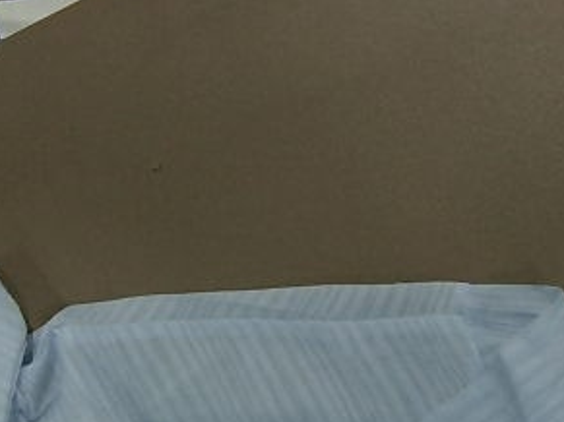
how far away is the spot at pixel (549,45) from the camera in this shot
30.5cm
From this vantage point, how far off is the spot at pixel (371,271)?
31.0cm
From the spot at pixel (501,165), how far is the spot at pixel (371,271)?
5.7cm
